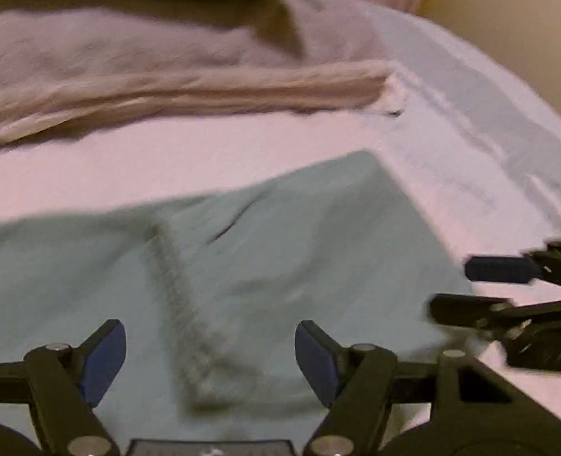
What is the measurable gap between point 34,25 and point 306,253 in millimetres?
352

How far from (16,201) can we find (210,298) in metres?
0.199

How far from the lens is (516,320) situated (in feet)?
0.745

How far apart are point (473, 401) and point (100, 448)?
0.258 feet

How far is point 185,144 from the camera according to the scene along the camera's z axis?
17.06 inches

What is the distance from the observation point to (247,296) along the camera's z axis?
0.313m

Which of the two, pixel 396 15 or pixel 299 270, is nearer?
pixel 299 270

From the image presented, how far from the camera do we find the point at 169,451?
0.059 meters

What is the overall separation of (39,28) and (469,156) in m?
0.611

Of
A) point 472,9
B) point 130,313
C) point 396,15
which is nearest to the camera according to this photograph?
point 130,313

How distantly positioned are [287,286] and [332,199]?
12.8 centimetres

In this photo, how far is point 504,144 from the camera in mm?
689

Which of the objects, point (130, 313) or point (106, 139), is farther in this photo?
point (106, 139)

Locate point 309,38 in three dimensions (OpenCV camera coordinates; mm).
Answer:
(45, -248, 509)

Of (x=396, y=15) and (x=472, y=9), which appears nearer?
(x=396, y=15)

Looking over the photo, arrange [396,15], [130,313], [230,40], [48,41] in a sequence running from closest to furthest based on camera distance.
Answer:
[130,313]
[48,41]
[230,40]
[396,15]

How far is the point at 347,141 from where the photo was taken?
524 millimetres

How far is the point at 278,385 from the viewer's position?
26.8cm

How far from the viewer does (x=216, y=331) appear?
0.933 feet

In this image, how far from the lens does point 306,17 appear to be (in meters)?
0.505

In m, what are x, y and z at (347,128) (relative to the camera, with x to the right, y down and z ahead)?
(0.093, -0.135, 0.553)

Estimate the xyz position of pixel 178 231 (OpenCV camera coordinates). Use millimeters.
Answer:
(-83, 3, 333)

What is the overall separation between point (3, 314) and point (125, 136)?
0.802 ft
